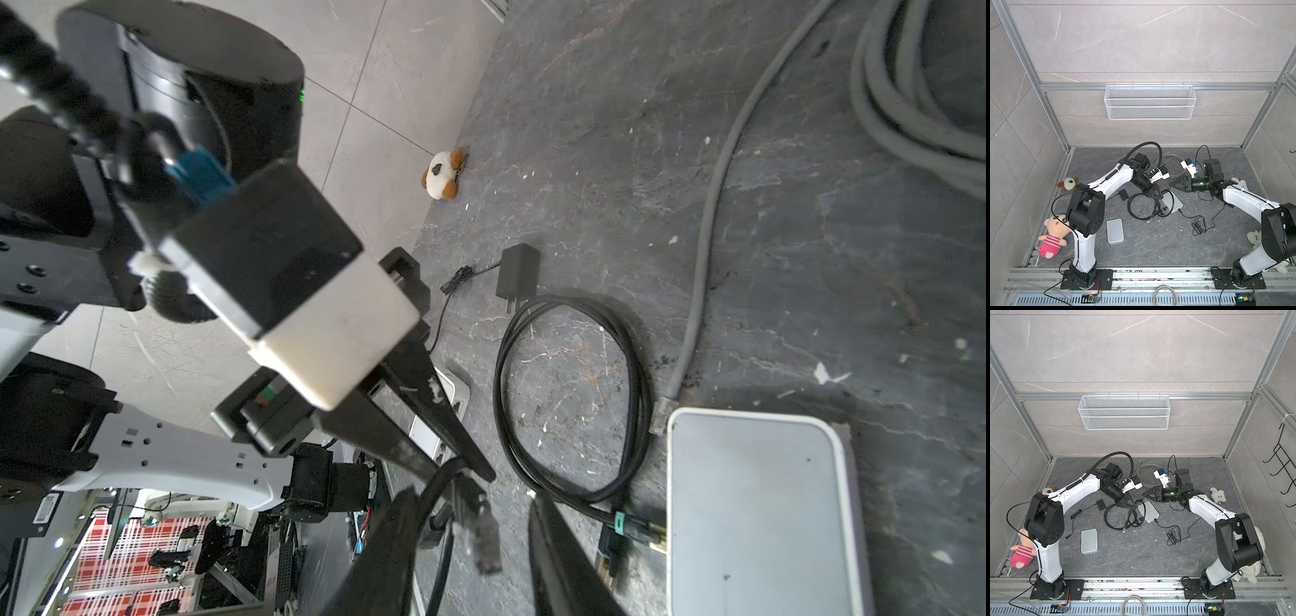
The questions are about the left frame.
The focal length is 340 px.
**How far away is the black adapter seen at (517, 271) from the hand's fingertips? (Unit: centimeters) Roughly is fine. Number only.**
27

